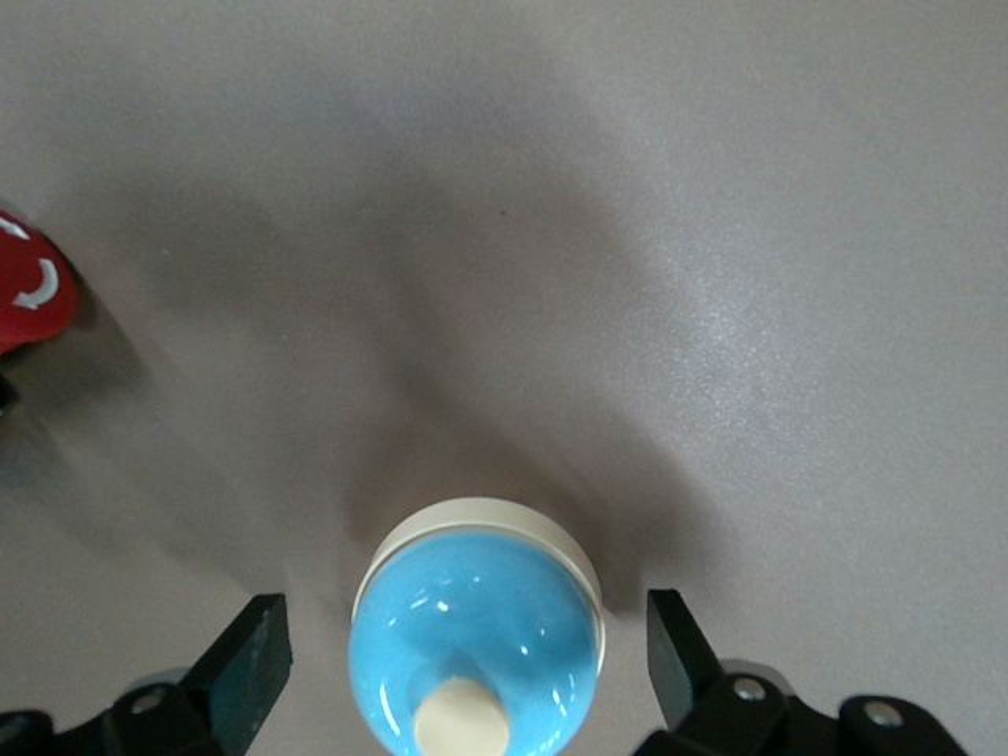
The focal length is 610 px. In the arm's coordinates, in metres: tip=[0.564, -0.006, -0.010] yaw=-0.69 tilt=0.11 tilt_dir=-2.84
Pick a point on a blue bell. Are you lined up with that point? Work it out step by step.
Blue bell: at (471, 630)
Spot straight below the gripper: (467, 602)
Offset right in the image ≈ 0.005 m
Offset up in the image ≈ 0.019 m, after correcting for the viewing angle (in raw pixels, the point is below the landing spot)
Image right, in the arm's axes = (cos(yaw), sin(yaw)) = (cos(-0.69), sin(-0.69)) = (0.771, -0.637)
Image up, in the arm's axes = (-sin(yaw), cos(yaw)) = (0.637, 0.771)
Move = offset right * image right + offset up * image up = 0.005 * (0.771, -0.637) + 0.019 * (0.637, 0.771) = (0.016, 0.011) m
New position = tip + move = (0.564, -0.006) + (0.016, 0.011) = (0.580, 0.005) m
Length of the move = sqrt(0.016^2 + 0.011^2) = 0.019 m
Lined up (within 0.02 m)? 0.019 < 0.02, so yes
